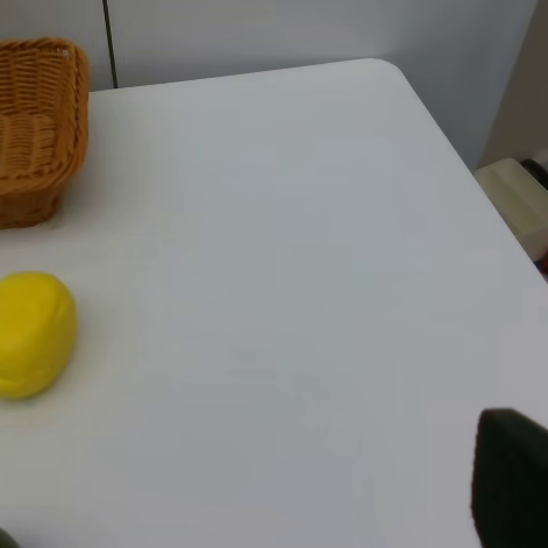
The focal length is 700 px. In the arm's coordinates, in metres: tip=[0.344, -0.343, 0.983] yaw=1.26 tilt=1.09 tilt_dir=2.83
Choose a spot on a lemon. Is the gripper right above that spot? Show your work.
Lemon: pixel (20, 334)
Where the gripper would land: below the picture
Offset right in the picture ≈ -0.107 m
Offset up in the picture ≈ 0.180 m
Picture right, in the arm's axes = (cos(yaw), sin(yaw)) = (cos(1.26), sin(1.26)) = (0.306, 0.952)
Picture up, in the arm's axes = (-sin(yaw), cos(yaw)) = (-0.952, 0.306)
Move = offset right × picture right + offset up × picture up = -0.107 × (0.306, 0.952) + 0.180 × (-0.952, 0.306) = (-0.204, -0.047) m
Goal = tip + move = (0.344, -0.343) + (-0.204, -0.047) = (0.140, -0.390) m
Length of the move = √((-0.204)² + (-0.047)²) = 0.209 m
Lined up (within 0.02 m)? 0.209 ≥ 0.02, so no
